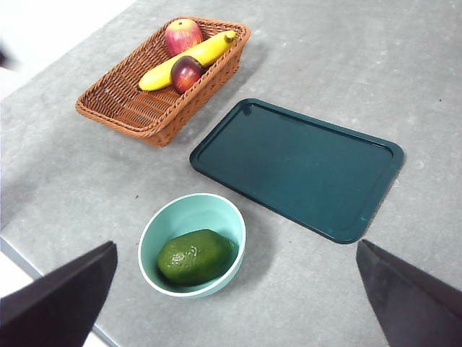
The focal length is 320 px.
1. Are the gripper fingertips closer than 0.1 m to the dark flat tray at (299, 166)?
no
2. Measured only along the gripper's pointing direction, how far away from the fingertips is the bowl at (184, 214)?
250 mm
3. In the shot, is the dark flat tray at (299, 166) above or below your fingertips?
above
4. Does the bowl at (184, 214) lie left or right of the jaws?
left
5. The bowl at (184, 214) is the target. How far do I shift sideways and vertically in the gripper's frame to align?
left 65 mm; down 120 mm
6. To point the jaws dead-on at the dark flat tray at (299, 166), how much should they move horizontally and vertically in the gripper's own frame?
right 86 mm; down 82 mm
